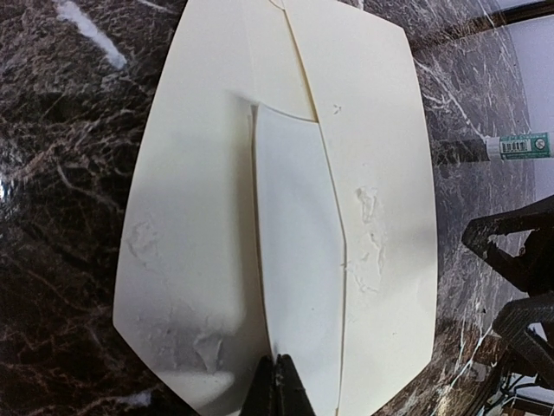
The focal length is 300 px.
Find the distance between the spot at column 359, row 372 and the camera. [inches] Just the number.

5.0

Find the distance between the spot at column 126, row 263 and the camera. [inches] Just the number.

2.9

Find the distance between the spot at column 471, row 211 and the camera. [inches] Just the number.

8.0

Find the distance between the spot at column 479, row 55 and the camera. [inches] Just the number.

9.6

